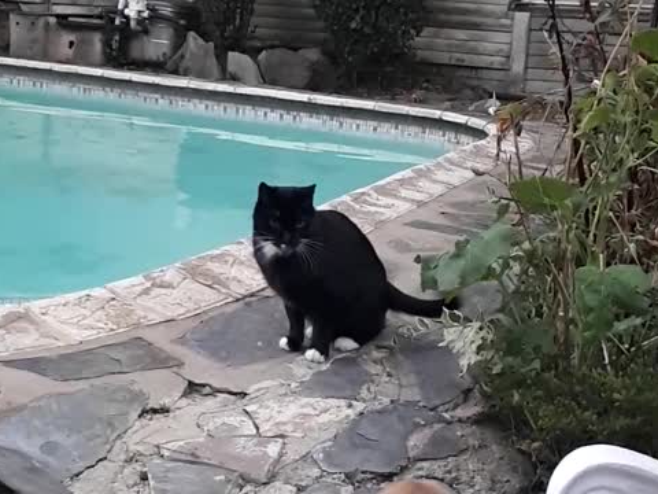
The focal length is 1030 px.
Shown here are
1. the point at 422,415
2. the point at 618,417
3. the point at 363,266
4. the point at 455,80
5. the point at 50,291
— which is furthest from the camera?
the point at 455,80

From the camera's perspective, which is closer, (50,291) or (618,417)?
(618,417)

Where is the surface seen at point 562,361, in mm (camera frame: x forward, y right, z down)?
(2263, 514, 252)

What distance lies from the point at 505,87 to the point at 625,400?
29.1 feet

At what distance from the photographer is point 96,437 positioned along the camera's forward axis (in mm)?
2308

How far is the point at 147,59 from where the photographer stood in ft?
36.1

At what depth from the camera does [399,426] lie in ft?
8.04

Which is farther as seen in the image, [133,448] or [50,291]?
[50,291]

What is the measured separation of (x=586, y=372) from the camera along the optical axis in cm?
214

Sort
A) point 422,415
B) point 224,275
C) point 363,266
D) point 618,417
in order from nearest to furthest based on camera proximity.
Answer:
point 618,417, point 422,415, point 363,266, point 224,275

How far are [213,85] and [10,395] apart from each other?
720cm

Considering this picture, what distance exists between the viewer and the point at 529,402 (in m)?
2.17

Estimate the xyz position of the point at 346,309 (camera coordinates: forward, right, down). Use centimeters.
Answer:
(290, 5, 18)

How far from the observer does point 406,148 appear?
845cm

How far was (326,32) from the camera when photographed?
10.7m

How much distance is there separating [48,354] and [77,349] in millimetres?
87

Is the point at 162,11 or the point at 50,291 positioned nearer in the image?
the point at 50,291

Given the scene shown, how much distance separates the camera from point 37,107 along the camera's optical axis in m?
9.30

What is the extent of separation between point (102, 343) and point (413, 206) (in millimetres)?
2154

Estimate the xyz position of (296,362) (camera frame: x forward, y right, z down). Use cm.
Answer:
(287, -9, 32)

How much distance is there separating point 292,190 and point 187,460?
2.93ft

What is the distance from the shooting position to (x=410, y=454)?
7.58 feet

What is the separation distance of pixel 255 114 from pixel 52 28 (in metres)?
3.11
